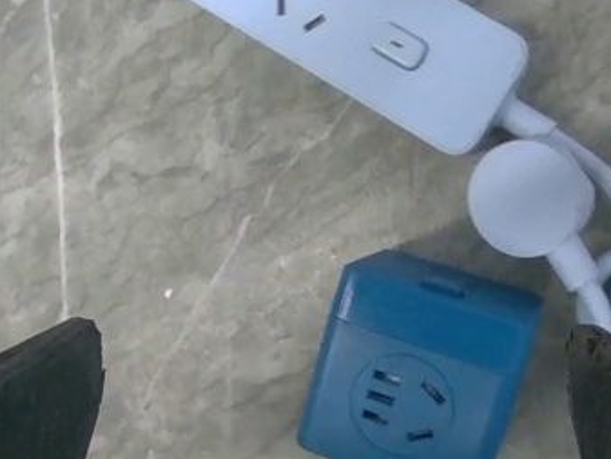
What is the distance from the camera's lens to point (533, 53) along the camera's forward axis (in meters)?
0.27

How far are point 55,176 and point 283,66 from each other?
0.11m

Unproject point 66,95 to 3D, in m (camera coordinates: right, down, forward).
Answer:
(-0.097, -0.055, 0.329)

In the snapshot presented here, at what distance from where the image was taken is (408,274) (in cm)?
24.0

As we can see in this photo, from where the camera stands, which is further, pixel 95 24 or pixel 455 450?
pixel 95 24

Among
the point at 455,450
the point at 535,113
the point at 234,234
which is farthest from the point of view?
the point at 234,234

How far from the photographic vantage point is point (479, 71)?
0.808 feet

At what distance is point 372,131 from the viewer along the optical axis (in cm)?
28.8

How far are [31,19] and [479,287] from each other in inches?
8.43

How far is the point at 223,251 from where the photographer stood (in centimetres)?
31.1

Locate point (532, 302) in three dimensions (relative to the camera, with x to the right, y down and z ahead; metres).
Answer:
(0.073, 0.023, 0.248)

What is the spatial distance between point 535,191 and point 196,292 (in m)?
0.14

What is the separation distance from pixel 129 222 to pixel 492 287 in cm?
14.9

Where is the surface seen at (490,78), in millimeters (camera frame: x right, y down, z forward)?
(59, -47, 245)

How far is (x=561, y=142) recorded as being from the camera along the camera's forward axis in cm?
24.9

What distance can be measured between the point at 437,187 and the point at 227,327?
100 millimetres

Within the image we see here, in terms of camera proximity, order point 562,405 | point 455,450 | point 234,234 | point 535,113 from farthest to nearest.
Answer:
point 234,234 → point 562,405 → point 535,113 → point 455,450

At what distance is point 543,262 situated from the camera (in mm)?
271

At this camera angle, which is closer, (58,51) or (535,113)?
(535,113)

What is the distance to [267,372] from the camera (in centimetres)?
30.8

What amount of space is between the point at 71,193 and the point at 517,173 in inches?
7.34

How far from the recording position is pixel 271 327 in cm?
30.6

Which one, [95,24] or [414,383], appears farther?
[95,24]
